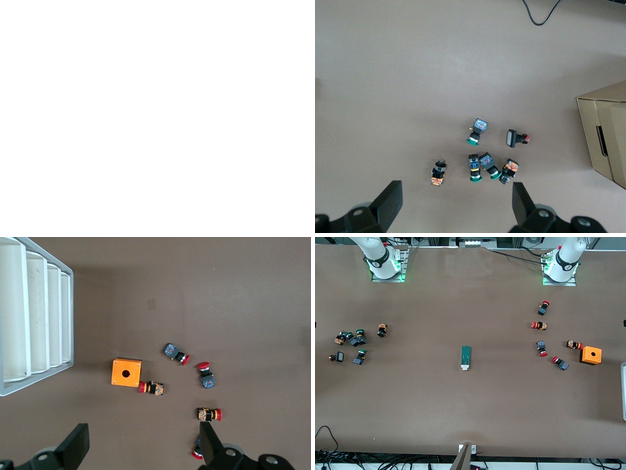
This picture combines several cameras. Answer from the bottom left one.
**Question:** Would the gripper have to move left or right to meet the white rack @ (34,319)?
**Answer:** left

**Question:** How far does the white rack @ (34,319) lie from the point of view of this shot (inches)? Just the number.
**Answer:** 16.4

